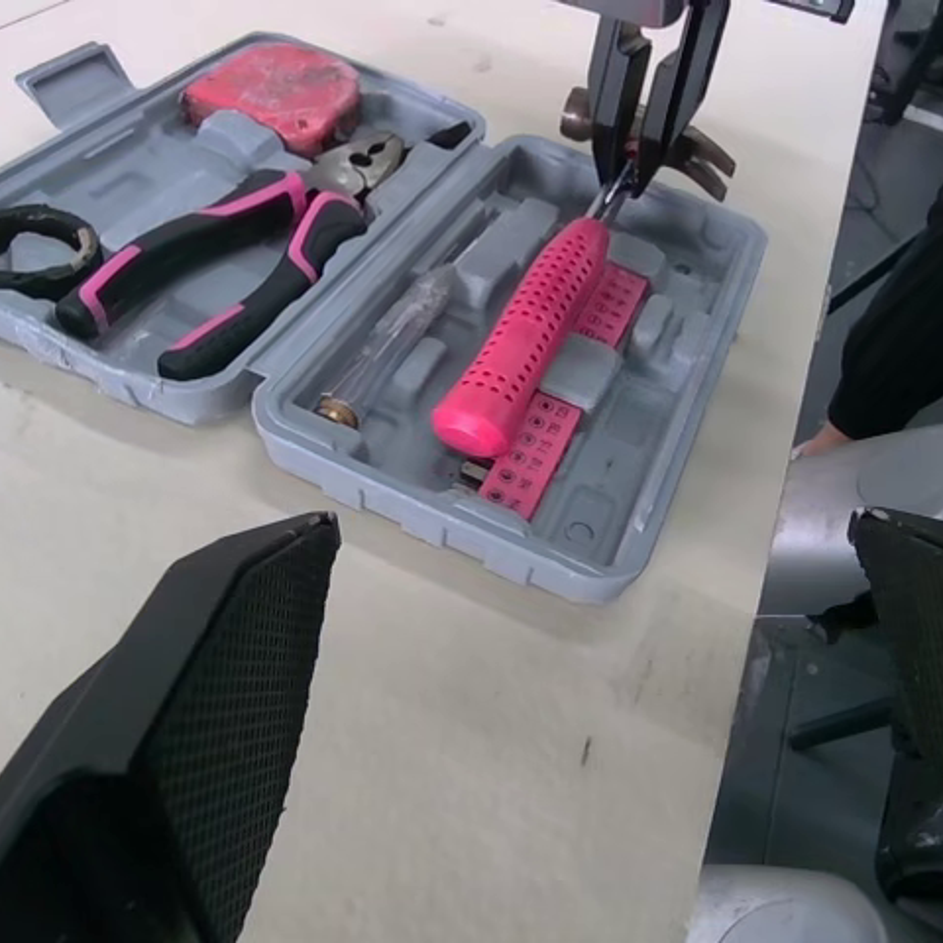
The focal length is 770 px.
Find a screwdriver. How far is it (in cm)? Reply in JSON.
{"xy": [476, 421], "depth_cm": 21.1}
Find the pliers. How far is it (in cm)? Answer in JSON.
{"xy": [319, 197], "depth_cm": 27.7}
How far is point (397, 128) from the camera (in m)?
0.336
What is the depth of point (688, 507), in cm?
24.2
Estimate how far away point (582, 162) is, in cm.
32.4
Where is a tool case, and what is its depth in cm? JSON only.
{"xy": [128, 166], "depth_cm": 28.5}
